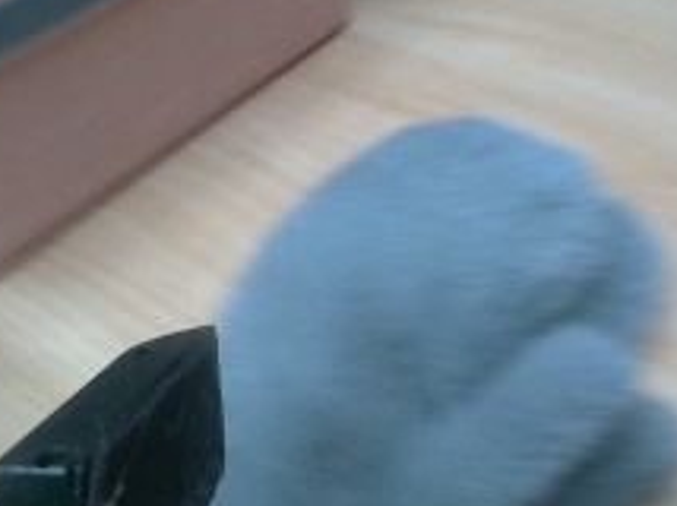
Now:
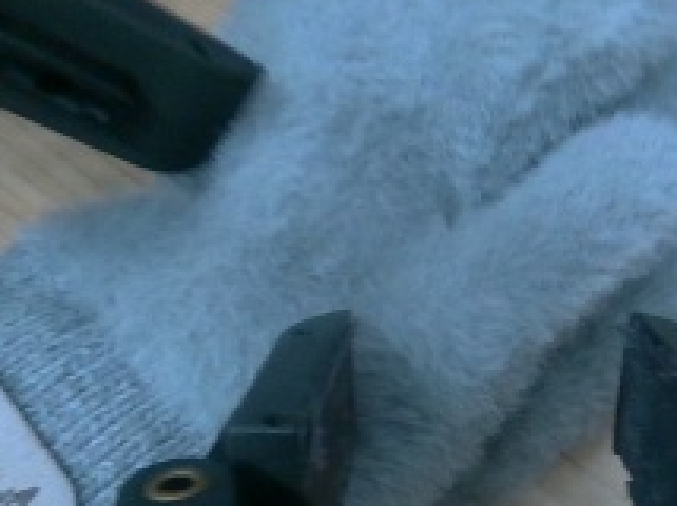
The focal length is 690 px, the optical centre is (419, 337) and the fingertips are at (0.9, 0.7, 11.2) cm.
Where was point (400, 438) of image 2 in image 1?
out of view
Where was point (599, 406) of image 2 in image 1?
out of view
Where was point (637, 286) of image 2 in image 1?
[583, 459]
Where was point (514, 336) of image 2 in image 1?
[488, 502]
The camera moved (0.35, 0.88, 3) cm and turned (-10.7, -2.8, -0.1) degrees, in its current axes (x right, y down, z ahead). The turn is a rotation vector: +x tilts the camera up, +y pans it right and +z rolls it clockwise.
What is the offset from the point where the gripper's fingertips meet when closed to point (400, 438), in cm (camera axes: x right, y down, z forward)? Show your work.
Same point in image 1: out of view, so can't triangulate
Estimated depth ≈ 10.2 cm
Right of the camera = (x − centre x) × depth / focal length = (400 − 419) × 10.2 / 690 = -0.3 cm
Down from the camera = (y − centre y) × depth / focal length = (438 − 337) × 10.2 / 690 = 1.5 cm
From the fingertips = (right, down, depth) − fingertips = (-0.3, 1.5, 10.2) − (0.9, 0.7, 11.2) = (-1.2, 0.8, -1.0) cm
Would closing now pinch that exact spot? yes
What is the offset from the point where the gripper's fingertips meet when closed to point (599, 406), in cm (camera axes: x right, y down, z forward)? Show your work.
Same point in image 1: out of view, so can't triangulate
Estimated depth ≈ 13.2 cm
Right of the camera = (x − centre x) × depth / focal length = (599 − 419) × 13.2 / 690 = 3.4 cm
Down from the camera = (y − centre y) × depth / focal length = (406 − 337) × 13.2 / 690 = 1.3 cm
From the fingertips = (right, down, depth) − fingertips = (3.4, 1.3, 13.2) − (0.9, 0.7, 11.2) = (2.5, 0.6, 2.0) cm
Would closing now pinch that exact spot? no
